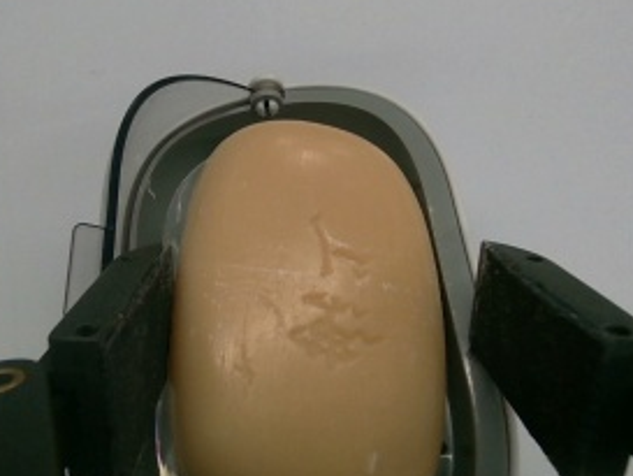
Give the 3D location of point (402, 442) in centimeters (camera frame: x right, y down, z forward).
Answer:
(1.3, 3.1, 7.7)

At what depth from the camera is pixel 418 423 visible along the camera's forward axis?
0.078 meters

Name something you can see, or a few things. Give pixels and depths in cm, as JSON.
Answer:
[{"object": "soap bar", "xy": [307, 328], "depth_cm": 7.8}]

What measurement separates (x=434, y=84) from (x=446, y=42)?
0.080ft

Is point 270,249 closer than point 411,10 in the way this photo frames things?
Yes

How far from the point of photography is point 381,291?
0.269 ft

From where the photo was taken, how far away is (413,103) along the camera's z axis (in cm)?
20.3

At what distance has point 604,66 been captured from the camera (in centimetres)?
22.1

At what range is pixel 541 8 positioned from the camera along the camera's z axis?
0.234 metres

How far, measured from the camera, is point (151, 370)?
0.078 m

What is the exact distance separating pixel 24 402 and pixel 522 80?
0.213m

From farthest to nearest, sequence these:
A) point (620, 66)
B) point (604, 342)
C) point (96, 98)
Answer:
1. point (620, 66)
2. point (96, 98)
3. point (604, 342)

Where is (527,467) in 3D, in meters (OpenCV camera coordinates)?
(0.060, 0.066, 0.148)

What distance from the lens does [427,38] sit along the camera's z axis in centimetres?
21.9

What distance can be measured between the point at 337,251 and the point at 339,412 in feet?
0.082

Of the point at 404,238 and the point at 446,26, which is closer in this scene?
the point at 404,238

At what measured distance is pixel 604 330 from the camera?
0.070 meters
